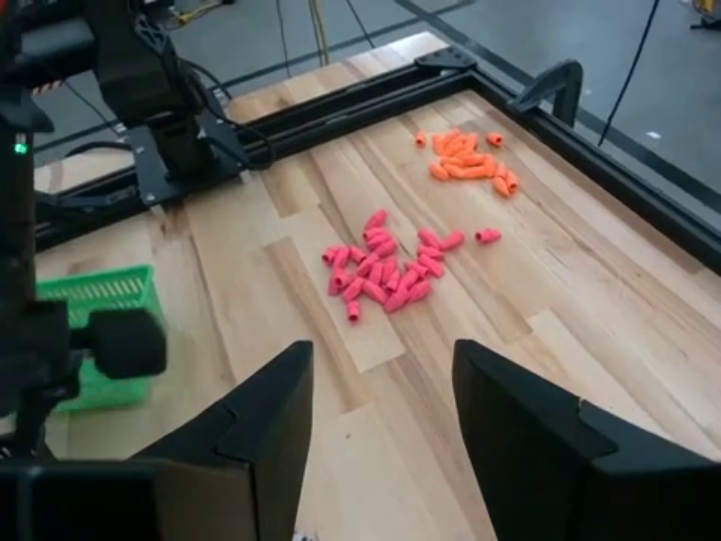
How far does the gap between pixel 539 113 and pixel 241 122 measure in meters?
0.371

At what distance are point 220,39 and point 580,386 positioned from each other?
124.30 inches

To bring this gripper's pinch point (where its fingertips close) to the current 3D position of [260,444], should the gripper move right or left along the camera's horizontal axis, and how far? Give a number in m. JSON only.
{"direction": "left", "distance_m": 0.019}

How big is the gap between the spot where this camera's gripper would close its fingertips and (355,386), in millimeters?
274

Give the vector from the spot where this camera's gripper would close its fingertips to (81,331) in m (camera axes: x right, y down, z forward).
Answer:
(-0.157, 0.013, 0.146)

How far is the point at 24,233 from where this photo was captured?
0.758 feet

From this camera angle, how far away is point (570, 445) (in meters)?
0.064

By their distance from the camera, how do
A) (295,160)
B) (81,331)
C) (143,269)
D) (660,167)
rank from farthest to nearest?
(660,167) → (295,160) → (143,269) → (81,331)

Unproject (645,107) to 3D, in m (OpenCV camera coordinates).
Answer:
(1.123, -0.643, 1.952)

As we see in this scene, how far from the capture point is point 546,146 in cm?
53.5

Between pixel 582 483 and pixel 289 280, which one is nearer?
pixel 582 483

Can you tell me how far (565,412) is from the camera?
0.234ft

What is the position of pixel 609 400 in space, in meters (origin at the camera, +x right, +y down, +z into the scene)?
(0.173, 0.091, 0.343)

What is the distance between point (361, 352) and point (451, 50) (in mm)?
463

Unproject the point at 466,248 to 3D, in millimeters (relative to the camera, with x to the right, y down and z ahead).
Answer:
(97, -20, 454)

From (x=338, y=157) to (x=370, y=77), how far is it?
168mm

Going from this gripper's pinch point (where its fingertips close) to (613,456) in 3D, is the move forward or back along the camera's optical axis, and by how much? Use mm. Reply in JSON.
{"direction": "back", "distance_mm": 50}

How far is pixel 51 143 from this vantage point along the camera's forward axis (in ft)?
7.697

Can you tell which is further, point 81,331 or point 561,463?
point 81,331

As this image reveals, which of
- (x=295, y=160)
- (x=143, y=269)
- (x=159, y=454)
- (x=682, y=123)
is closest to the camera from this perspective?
(x=159, y=454)

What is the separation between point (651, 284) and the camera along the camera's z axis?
403mm

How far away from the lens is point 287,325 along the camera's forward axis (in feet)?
1.378

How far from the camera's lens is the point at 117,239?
52.7 centimetres

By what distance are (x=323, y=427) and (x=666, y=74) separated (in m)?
2.374

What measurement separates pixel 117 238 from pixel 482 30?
2.562 metres

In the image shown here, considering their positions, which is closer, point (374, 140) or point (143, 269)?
point (143, 269)

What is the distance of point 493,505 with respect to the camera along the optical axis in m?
0.086
